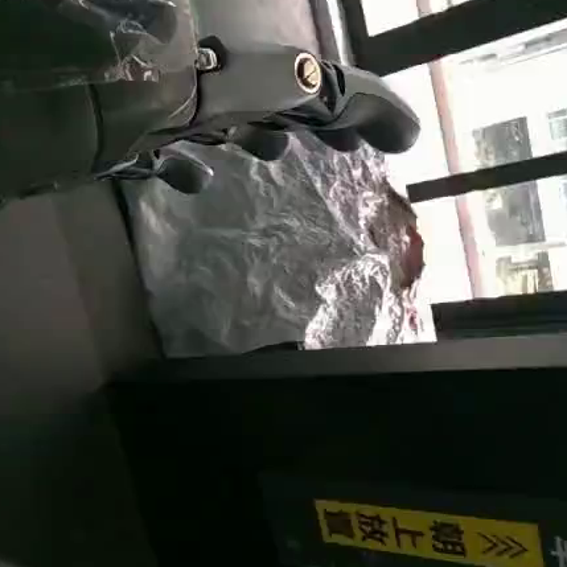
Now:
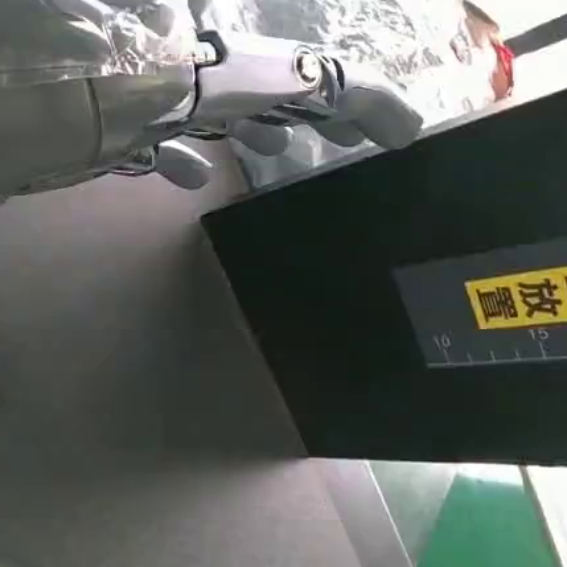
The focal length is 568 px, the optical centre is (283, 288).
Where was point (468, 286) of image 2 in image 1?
[317, 503]
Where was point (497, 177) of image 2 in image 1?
[346, 424]
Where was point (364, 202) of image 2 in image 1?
[242, 412]
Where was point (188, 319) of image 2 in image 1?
[73, 482]
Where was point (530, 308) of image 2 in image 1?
[364, 534]
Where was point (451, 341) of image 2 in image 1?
[300, 545]
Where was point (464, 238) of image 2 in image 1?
[317, 464]
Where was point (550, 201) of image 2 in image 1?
[384, 453]
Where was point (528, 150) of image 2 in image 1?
[370, 409]
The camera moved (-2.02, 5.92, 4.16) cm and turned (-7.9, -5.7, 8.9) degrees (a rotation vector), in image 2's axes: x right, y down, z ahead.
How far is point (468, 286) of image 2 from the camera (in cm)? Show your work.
In image 1: (317, 503)
Lens distortion: small
Corrected for the turn = (317, 503) rotated by (7.9, 5.7, -8.9) degrees = (398, 408)
Parallax in y = 408 − 286 = 122 px
Pixels from centre = 408 − 288 = 120 px
Depth = (focal length × move down − pixels from centre × move ahead) / parallax = (568 × 5.92 − 120 × 4.16) / 122 = (3362.56 − 499.2) / 122 = 2863.36 / 122 = 23.5 cm
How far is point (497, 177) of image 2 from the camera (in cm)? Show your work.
In image 1: (346, 424)
Lens distortion: small
Corrected for the turn = (346, 424) rotated by (7.9, 5.7, -8.9) degrees = (416, 330)
Parallax in y = 330 − 177 = 153 px
Pixels from centre = 330 − 288 = 42 px
Depth = (focal length × move down − pixels from centre × move ahead) / parallax = (568 × 5.92 − 42 × 4.16) / 153 = (3362.56 − 174.72) / 153 = 3187.84 / 153 = 20.8 cm
